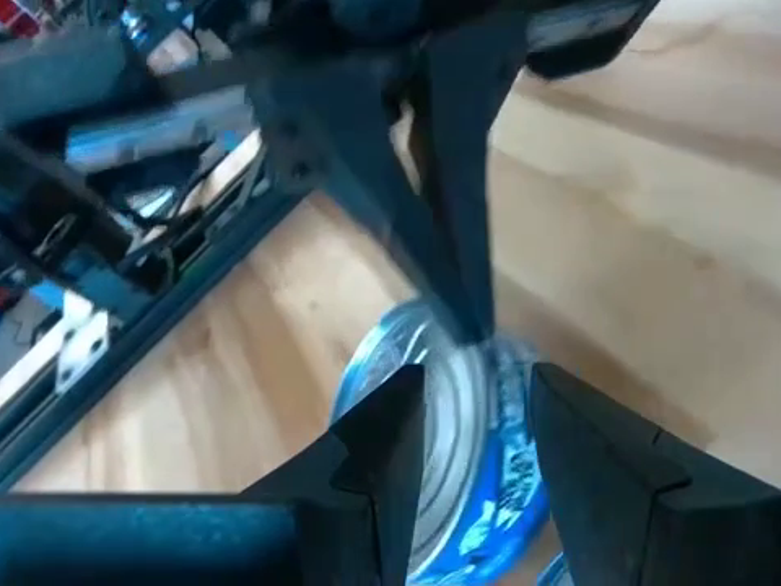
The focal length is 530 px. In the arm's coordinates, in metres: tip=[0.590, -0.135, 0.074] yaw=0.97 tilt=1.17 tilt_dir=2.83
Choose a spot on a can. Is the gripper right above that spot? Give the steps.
Can: at (482, 515)
Spot straight below the gripper: (612, 506)
Offset right in the picture ≈ -0.021 m
Offset up in the picture ≈ -0.011 m
Picture right, in the arm's axes = (cos(yaw), sin(yaw)) = (cos(0.97), sin(0.97)) = (0.565, 0.825)
Picture up, in the arm's axes = (-sin(yaw), cos(yaw)) = (-0.825, 0.565)
Move = offset right * picture right + offset up * picture up = -0.021 * (0.565, 0.825) + (-0.011) * (-0.825, 0.565) = (-0.003, -0.024) m
Target = tip + move = (0.590, -0.135) + (-0.003, -0.024) = (0.587, -0.159) m
Length of the move = sqrt((-0.003)^2 + (-0.024)^2) = 0.024 m
Lined up (within 0.02 m)? 0.024 >= 0.02, so no
